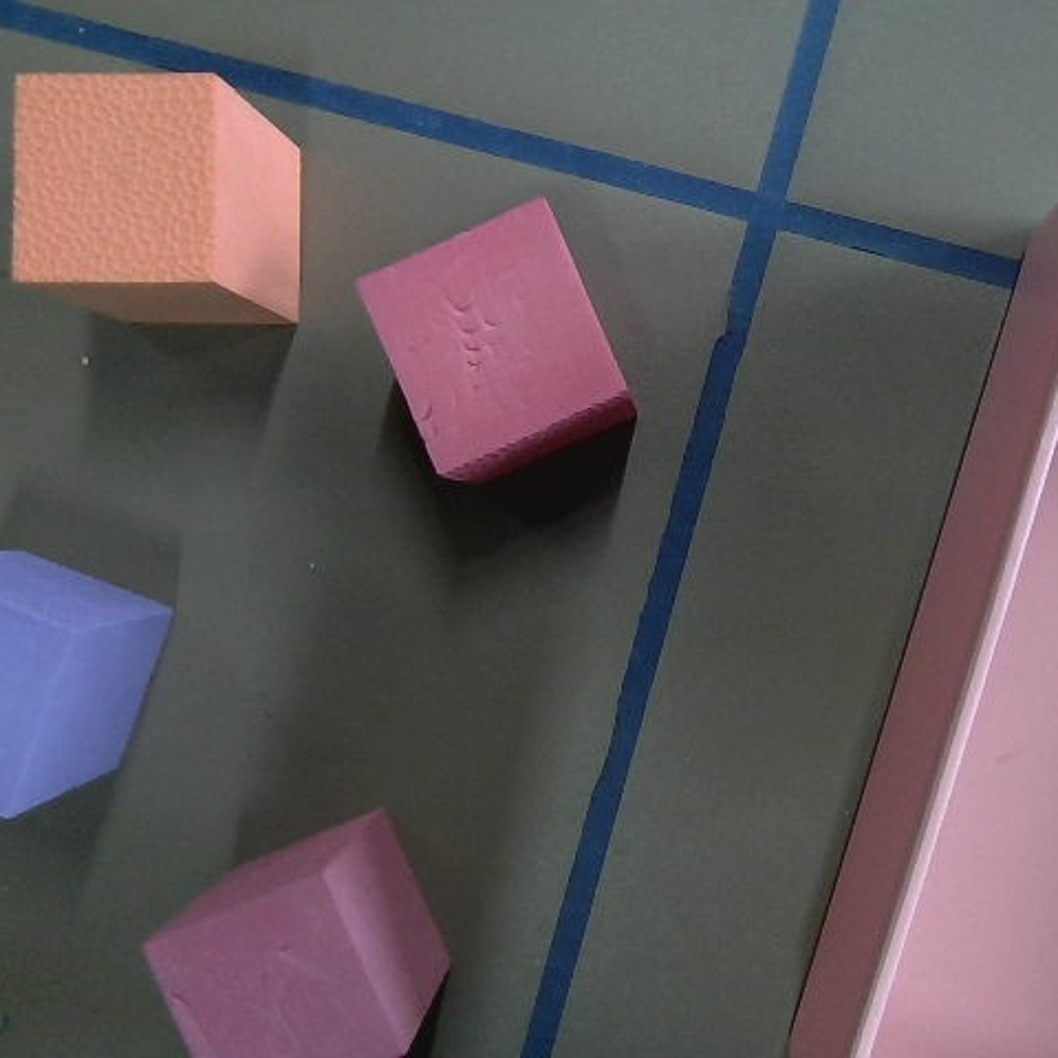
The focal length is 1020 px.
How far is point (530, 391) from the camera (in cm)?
29.2
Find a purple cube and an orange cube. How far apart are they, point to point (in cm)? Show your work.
Purple cube: at (56, 644), depth ≈ 29.5 cm
Orange cube: at (155, 181), depth ≈ 29.2 cm
Gap in the image plane ≈ 13.7 cm
Depth gap = 29.5 − 29.2 = 0.3 cm
Total distance = √(gap in the image plane² + depth gap²) = √(13.7² + 0.3²) = 13.7 cm
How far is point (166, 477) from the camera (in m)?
0.353
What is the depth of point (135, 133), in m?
0.292
